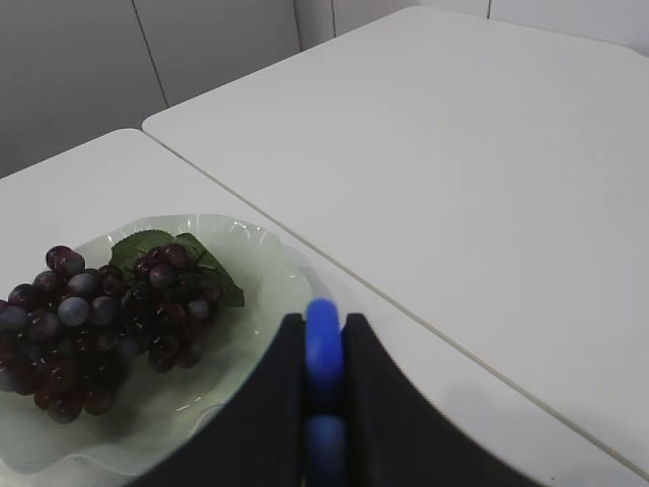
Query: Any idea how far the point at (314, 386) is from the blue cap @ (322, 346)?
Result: 0.7cm
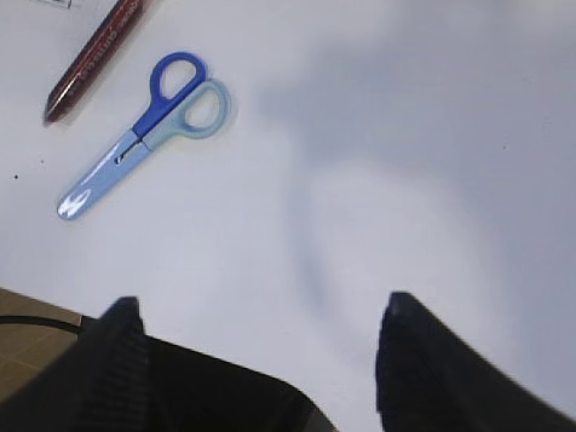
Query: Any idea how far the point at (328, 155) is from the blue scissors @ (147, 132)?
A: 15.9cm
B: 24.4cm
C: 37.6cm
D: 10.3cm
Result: D: 10.3cm
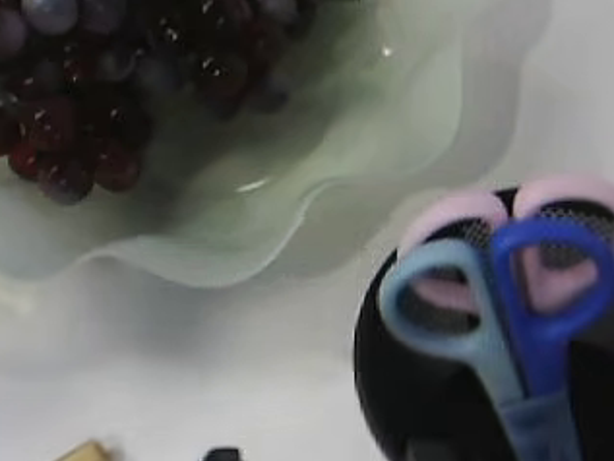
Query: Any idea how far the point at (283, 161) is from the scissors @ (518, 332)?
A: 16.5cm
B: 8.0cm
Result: A: 16.5cm
